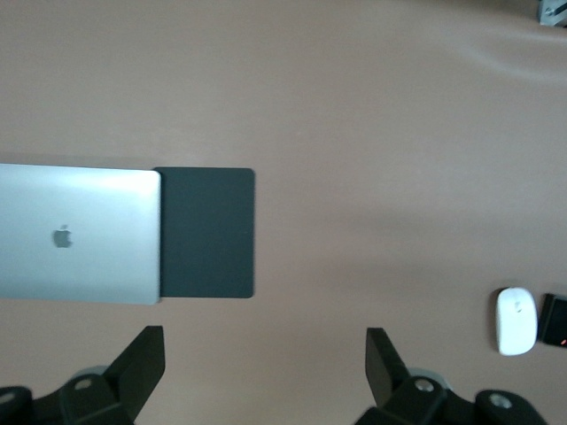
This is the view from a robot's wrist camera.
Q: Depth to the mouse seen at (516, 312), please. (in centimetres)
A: About 54.3 centimetres from the camera.
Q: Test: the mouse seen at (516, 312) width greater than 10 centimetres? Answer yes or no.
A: no
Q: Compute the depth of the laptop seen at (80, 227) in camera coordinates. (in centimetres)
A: Estimated at 53.2 centimetres.
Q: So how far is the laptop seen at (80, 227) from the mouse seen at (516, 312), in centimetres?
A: approx 70.3 centimetres
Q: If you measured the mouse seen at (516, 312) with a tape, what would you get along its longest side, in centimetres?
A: Somewhere around 10.9 centimetres.
